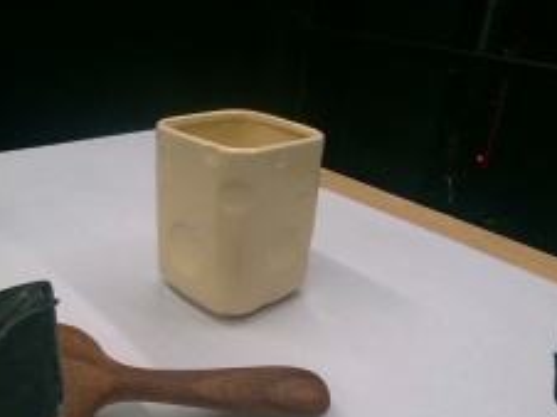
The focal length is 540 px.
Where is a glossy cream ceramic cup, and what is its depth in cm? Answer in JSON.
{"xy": [237, 156], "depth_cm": 27.7}
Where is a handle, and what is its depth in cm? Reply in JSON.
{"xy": [274, 393], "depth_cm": 24.1}
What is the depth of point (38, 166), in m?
0.545
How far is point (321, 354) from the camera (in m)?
0.306
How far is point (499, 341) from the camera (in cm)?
32.8
